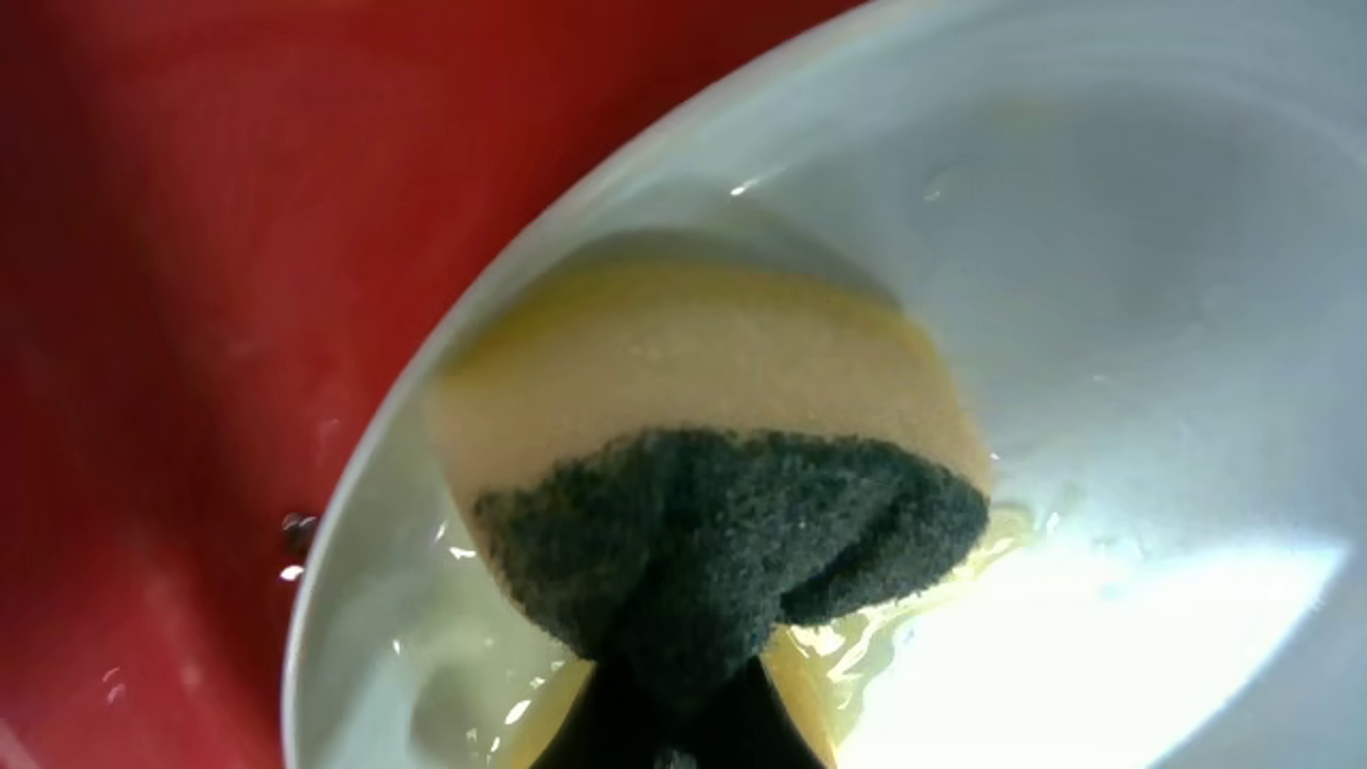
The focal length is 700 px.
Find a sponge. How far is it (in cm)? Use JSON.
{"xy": [714, 458], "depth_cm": 7.6}
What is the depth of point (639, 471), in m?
0.075
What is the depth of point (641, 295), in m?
0.080
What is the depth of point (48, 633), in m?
0.083
